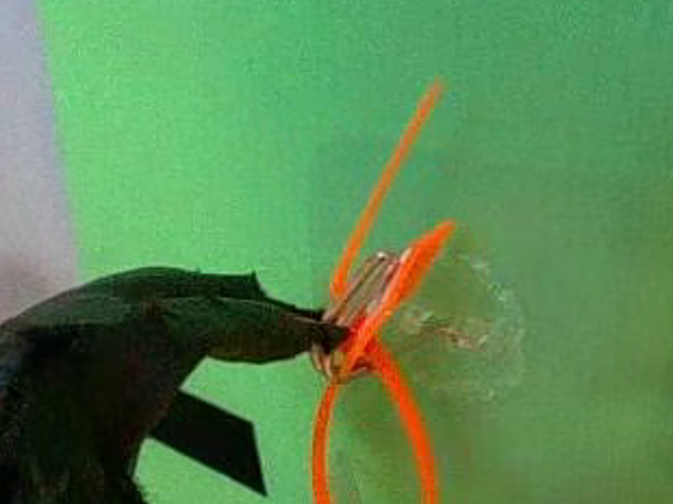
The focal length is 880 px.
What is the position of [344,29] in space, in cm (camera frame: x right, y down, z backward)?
(0.1, -3.4, -13.5)

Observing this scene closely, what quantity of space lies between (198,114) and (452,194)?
2.30 inches

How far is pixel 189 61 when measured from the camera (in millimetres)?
163

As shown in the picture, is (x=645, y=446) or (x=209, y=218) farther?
(x=209, y=218)

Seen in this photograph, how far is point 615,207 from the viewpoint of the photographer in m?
0.114

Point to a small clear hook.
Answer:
[454,318]

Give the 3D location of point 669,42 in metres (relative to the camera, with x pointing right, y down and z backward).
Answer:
(0.040, -0.025, -0.102)

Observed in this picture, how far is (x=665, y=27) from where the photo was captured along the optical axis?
101 mm

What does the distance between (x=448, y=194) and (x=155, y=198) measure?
0.254ft

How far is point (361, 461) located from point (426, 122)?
0.227 ft

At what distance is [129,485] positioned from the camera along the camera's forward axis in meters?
0.084

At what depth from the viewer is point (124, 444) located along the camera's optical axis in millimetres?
84

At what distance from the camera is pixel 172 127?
0.173 meters

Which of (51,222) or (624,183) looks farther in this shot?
(51,222)

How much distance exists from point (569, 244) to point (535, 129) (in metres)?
0.017

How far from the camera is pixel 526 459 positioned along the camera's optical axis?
0.138 meters

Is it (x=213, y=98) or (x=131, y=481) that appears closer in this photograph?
(x=131, y=481)

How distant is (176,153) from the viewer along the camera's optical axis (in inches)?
6.89
